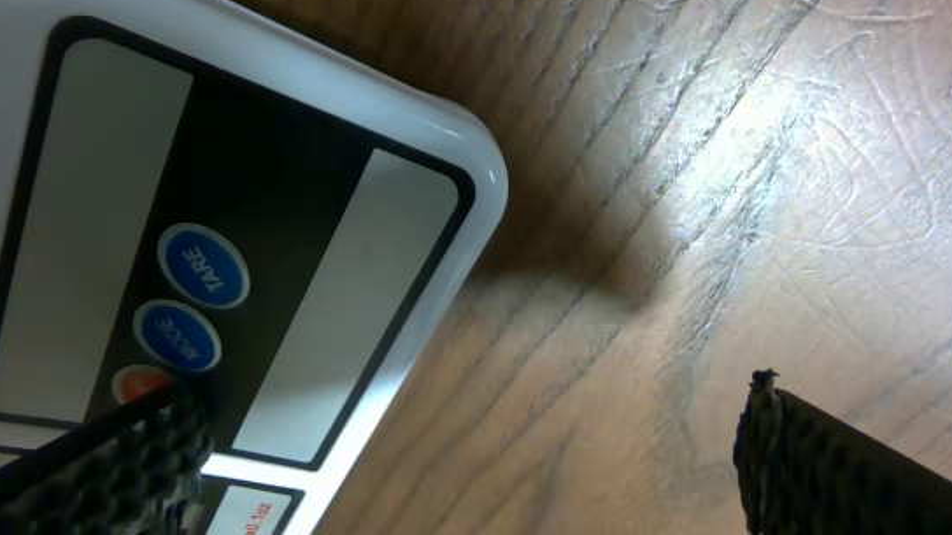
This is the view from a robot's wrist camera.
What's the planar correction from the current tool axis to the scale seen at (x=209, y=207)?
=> 35 mm left / 40 mm up
